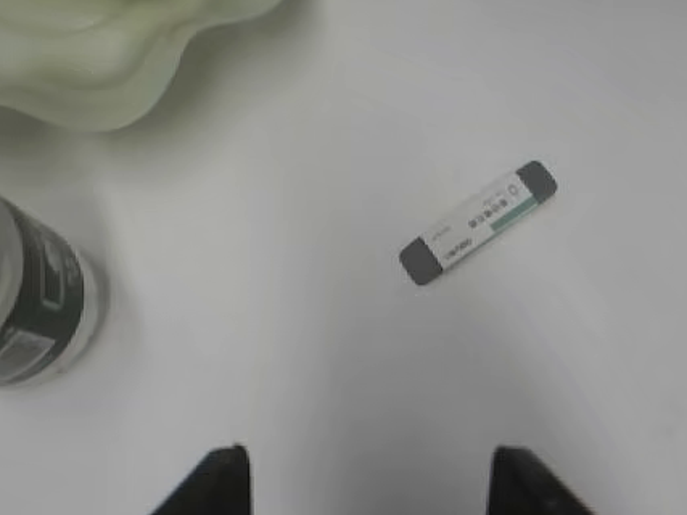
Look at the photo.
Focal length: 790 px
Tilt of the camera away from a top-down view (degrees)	12
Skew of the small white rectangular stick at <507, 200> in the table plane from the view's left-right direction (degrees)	36
